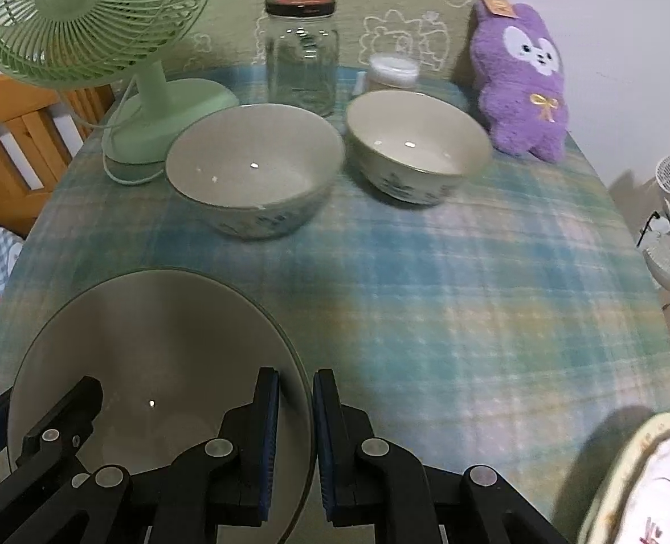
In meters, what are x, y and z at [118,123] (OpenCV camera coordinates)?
(-0.247, -0.179, 0.328)

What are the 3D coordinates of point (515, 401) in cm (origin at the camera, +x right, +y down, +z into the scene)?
(13.1, 8.9, 21.4)

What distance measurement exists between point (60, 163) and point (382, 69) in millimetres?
575

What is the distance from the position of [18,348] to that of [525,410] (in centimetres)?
39.5

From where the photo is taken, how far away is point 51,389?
0.105 m

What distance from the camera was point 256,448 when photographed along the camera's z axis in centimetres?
7.5

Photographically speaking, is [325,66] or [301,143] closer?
[301,143]

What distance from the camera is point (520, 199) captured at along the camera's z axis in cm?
33.3

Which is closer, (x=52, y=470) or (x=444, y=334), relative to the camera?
(x=52, y=470)

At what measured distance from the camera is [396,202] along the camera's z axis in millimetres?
308

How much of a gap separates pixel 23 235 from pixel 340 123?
806mm

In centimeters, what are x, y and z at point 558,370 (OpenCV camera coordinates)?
(17.9, 7.4, 22.9)

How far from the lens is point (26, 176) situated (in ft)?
1.655

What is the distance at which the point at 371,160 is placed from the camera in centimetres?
25.0

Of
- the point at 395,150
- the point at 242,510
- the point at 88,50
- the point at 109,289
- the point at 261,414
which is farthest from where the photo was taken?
the point at 395,150

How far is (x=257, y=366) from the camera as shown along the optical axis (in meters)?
0.125

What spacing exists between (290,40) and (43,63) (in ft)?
0.737

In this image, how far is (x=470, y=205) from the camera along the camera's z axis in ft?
1.038

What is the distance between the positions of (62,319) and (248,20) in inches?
17.28

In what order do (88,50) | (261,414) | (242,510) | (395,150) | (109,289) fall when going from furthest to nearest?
(395,150)
(88,50)
(109,289)
(261,414)
(242,510)

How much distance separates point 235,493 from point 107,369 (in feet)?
0.351

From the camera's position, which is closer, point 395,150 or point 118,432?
point 118,432

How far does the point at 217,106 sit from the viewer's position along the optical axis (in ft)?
1.162
